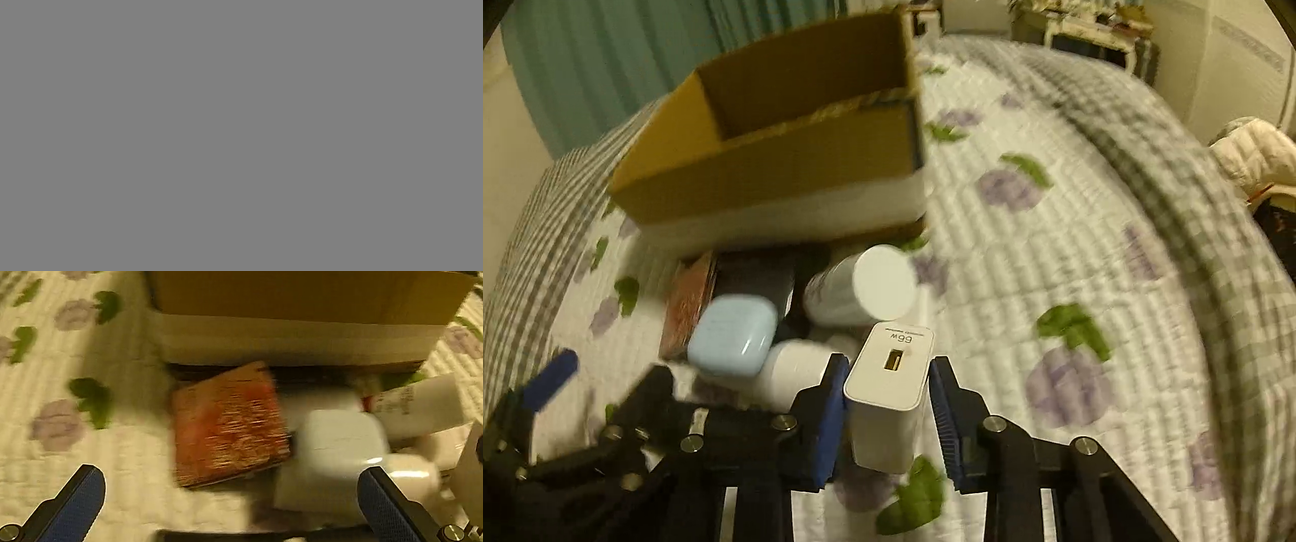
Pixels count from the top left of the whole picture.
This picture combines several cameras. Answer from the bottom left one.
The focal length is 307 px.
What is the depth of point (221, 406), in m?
0.18
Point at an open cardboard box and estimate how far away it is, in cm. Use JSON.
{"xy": [306, 280], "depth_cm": 14.9}
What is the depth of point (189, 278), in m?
0.15
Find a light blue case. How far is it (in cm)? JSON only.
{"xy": [336, 444], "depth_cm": 14.3}
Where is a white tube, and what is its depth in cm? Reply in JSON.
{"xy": [421, 408], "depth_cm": 16.0}
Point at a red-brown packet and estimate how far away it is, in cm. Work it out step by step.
Position in the image: (227, 423)
Endpoints: (174, 438), (280, 411)
Apparent span = √((280 − 174)² + (438 − 411)²) = 109 px
Real span ≈ 6.6 cm
Distance from the camera = focal length × real span / apparent span = 307 × 6.6 / 109 = 18.6 cm
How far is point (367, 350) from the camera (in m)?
0.19
